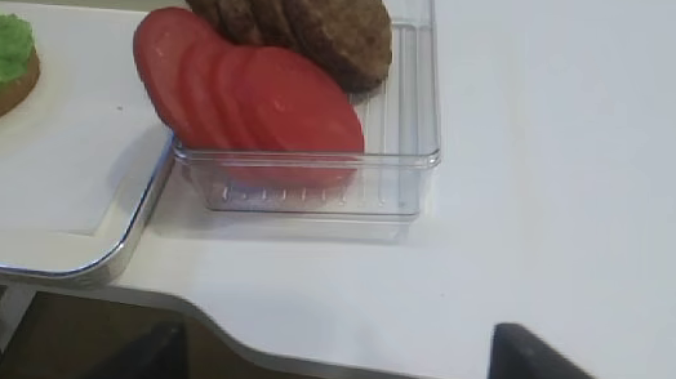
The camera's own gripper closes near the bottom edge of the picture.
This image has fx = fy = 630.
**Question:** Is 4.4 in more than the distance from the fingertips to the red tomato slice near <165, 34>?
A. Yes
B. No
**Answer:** B

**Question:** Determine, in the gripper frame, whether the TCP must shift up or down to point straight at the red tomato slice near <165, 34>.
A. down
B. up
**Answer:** B

